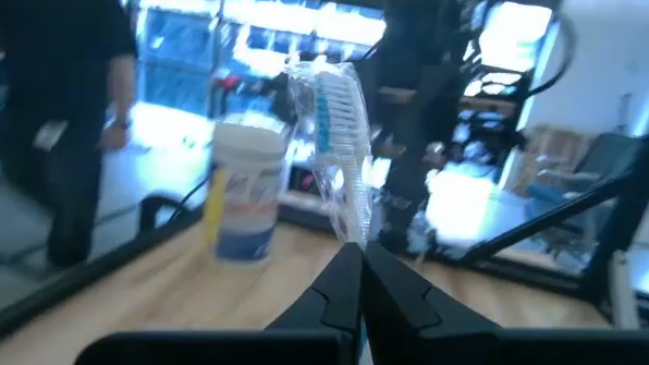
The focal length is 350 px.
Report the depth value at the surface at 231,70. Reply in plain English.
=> Roughly 415.9 cm.
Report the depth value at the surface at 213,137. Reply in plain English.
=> Roughly 47.9 cm.
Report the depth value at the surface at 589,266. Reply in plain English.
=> Roughly 60.4 cm.
